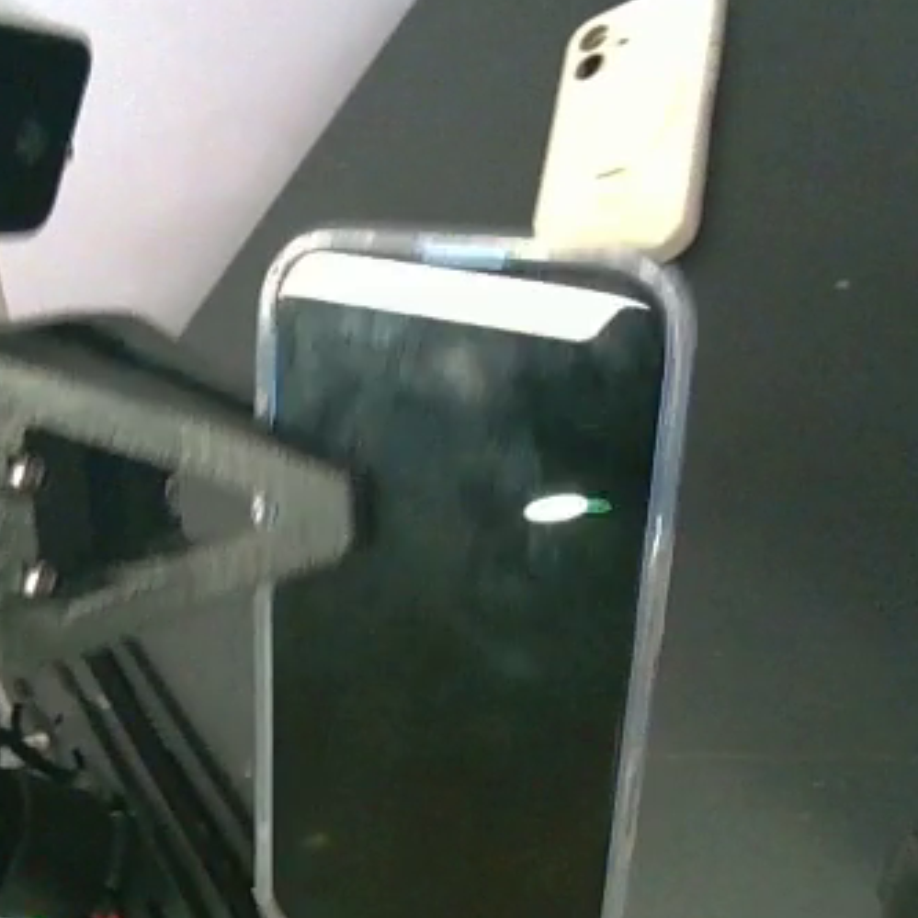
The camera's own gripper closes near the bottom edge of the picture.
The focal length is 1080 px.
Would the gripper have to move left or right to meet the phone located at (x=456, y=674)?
right
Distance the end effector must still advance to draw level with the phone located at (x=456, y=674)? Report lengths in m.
0.092
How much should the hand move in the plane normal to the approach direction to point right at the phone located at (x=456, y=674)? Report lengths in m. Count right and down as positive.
[0.016, 0.041]
